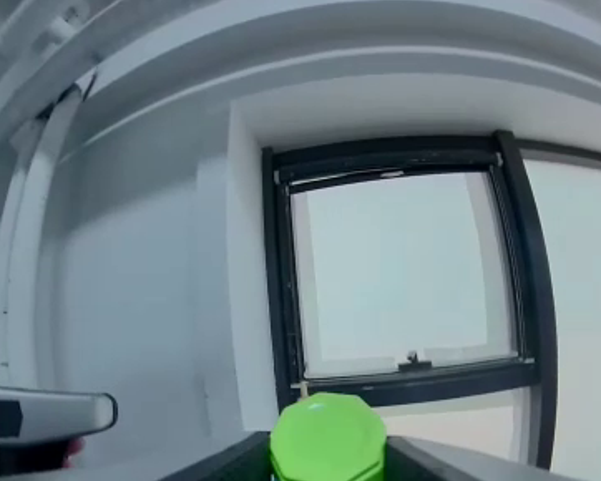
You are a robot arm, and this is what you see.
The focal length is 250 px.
Checking: how far is the spot at pixel <334, 121> from my camera right now?
[a] 587mm [b] 1276mm [c] 865mm [d] 398mm
c
How far does the spot at pixel <520, 211> lie from the point of view of this shot?
[a] 340mm [b] 705mm
b
From this vantage point, how far off is the spot at pixel <508, 405>?
[a] 574mm [b] 272mm [c] 1215mm [d] 2572mm
a
Distance of the spot at pixel <356, 238> relative to the spot at pixel <482, 189>?
[a] 544mm [b] 257mm
a
Tell me how far into the scene the spot at pixel <349, 327> sits, measured from the camera.
[a] 2039mm [b] 520mm [c] 820mm [d] 1293mm
c
Depth estimate for the spot at pixel <482, 189>, please.
[a] 856mm [b] 360mm [c] 1319mm [d] 555mm
a
How far from the camera would you say the spot at pixel <356, 238> is?
[a] 529mm [b] 904mm
b
